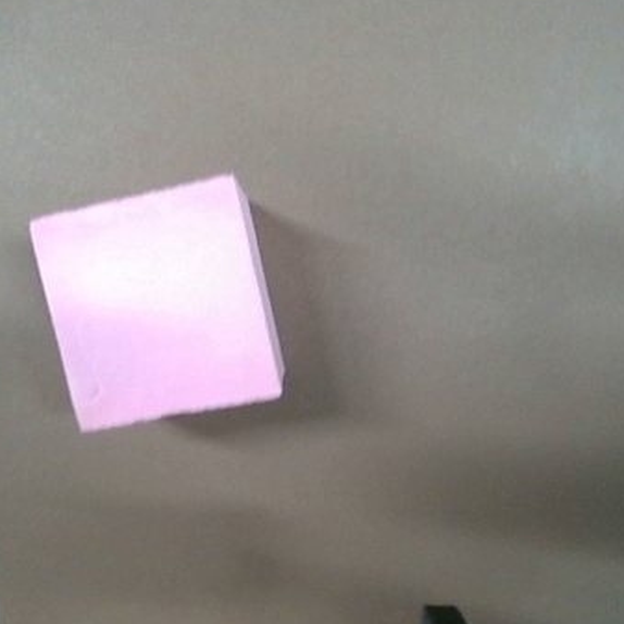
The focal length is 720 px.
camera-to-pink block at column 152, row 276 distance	19.7 cm
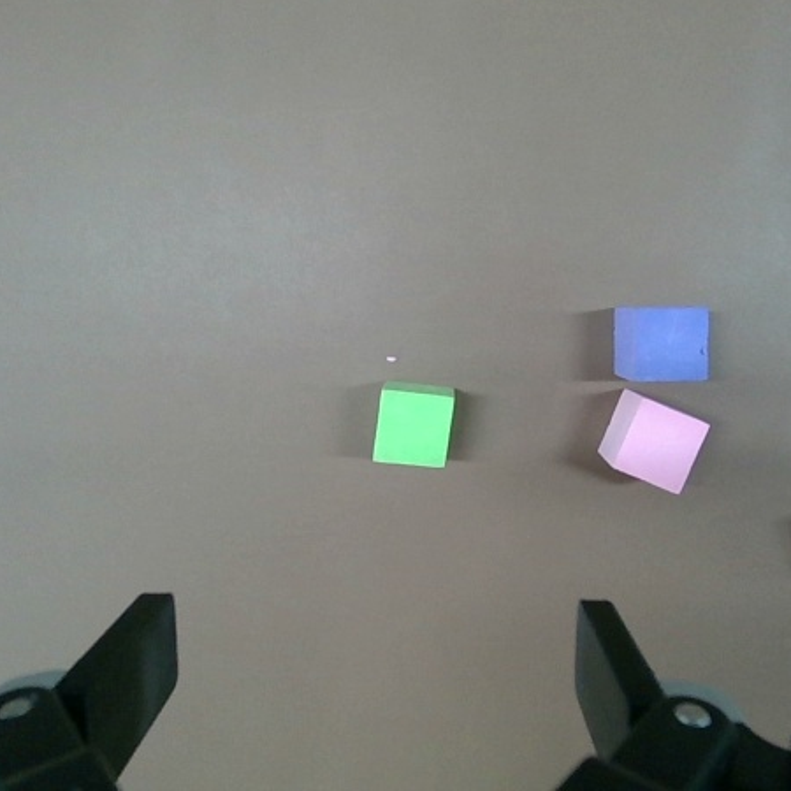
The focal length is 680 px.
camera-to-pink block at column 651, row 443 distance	54.7 cm
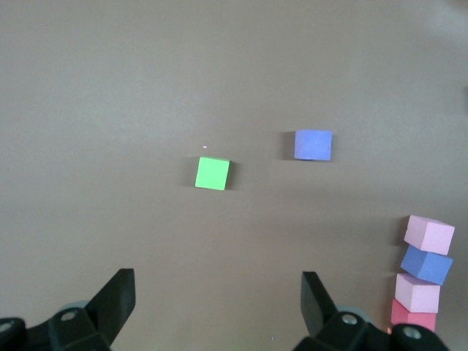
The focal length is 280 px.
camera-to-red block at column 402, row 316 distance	63.6 cm
